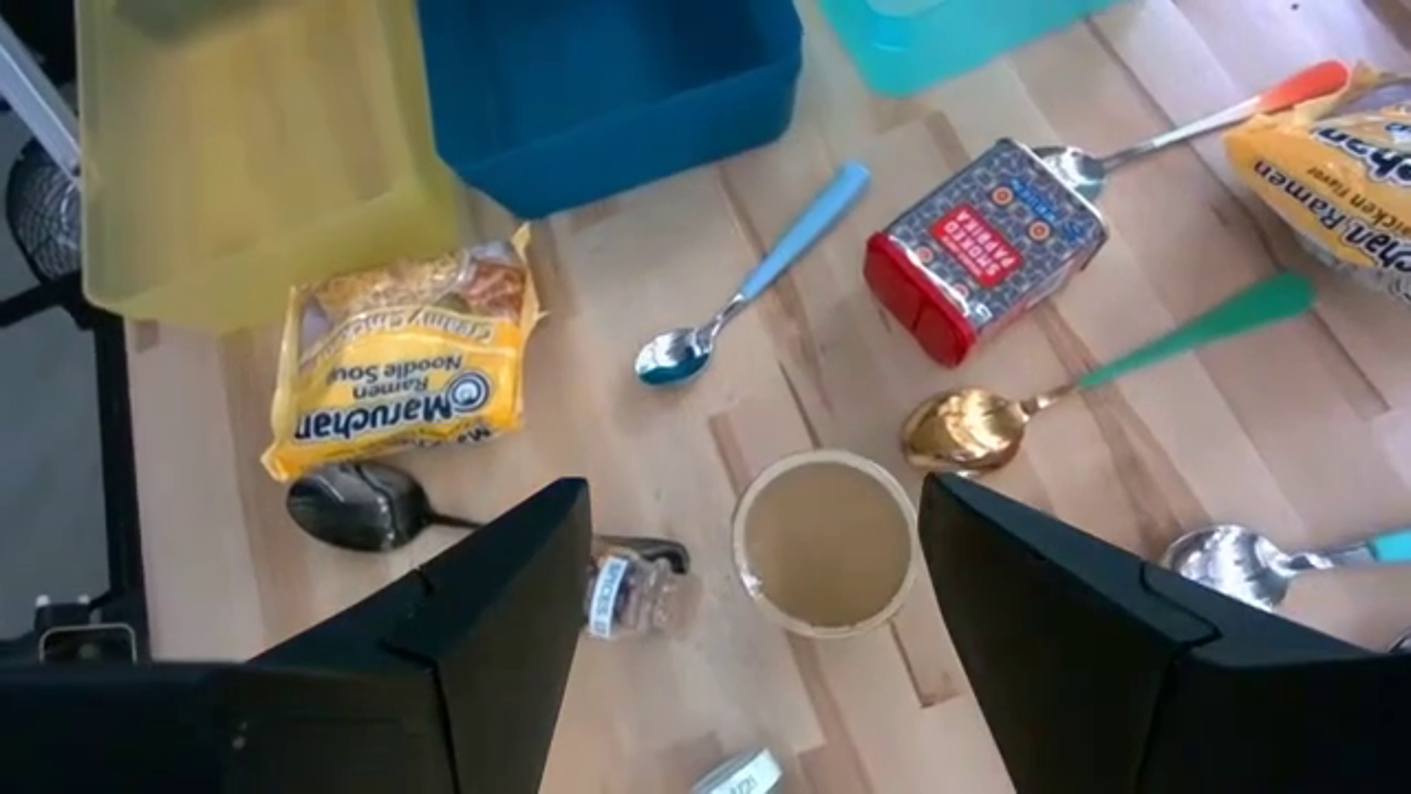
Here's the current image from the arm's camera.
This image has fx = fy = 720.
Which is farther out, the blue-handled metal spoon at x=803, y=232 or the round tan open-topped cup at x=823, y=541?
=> blue-handled metal spoon
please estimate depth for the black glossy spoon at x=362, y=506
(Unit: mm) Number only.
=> 347
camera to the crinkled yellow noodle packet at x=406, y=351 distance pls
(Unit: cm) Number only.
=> 34.5
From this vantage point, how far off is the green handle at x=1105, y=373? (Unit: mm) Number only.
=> 327
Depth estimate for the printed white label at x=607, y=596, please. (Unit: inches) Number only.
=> 11.9
